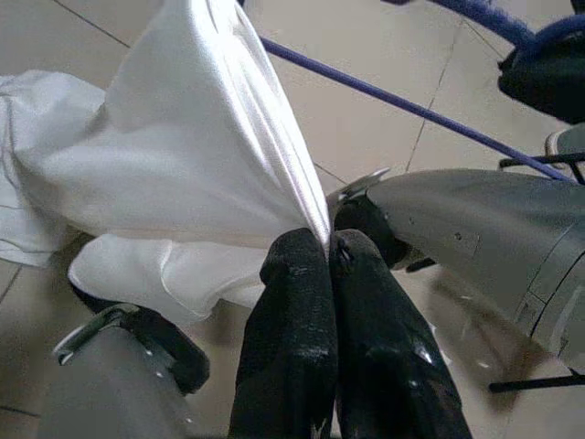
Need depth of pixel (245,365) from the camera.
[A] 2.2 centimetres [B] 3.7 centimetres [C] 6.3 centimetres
C
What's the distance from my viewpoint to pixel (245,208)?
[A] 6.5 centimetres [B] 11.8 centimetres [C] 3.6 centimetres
B
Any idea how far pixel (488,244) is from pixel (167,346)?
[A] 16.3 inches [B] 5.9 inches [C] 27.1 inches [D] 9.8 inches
D
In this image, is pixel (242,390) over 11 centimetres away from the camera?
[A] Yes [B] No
B
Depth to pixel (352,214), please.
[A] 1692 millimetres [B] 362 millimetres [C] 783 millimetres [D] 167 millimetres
B
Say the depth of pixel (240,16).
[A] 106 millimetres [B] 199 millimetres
A
